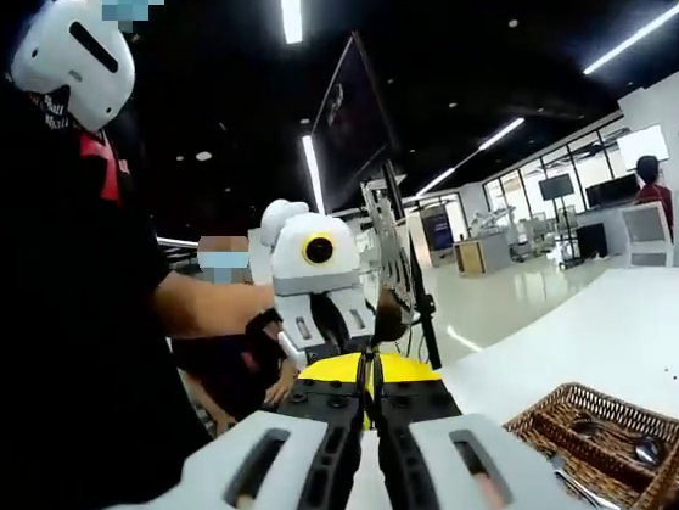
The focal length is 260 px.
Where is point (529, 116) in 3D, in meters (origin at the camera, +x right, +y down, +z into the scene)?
(3.285, -2.413, 3.075)

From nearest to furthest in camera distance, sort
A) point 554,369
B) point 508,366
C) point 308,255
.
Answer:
point 308,255 → point 554,369 → point 508,366

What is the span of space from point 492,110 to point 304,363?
4.205 metres

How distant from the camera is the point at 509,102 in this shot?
2.676 metres

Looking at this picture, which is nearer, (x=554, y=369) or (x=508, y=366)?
(x=554, y=369)

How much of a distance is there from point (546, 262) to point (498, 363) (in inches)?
186.54

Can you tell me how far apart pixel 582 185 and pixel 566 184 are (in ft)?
5.066

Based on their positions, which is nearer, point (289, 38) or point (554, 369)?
point (554, 369)

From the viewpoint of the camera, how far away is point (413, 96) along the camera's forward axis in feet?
8.373

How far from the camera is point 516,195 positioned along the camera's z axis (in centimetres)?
478.4

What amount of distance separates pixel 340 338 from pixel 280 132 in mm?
3126

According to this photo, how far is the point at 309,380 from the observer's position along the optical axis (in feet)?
0.277

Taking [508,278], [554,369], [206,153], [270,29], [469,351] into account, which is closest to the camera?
[554,369]

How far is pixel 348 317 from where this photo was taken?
20.3cm

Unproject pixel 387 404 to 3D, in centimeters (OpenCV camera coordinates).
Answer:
(1.4, 4.8, 7.0)

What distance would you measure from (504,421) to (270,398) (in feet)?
2.010

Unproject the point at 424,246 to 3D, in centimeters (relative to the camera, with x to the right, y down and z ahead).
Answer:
(197.2, -19.0, 577.7)

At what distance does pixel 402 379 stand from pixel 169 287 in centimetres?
38.3

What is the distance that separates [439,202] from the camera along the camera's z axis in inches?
219.13

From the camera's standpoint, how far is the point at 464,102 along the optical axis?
2716 millimetres

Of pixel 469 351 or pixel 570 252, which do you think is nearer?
pixel 469 351

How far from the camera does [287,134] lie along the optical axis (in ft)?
9.529

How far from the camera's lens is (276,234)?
0.764ft
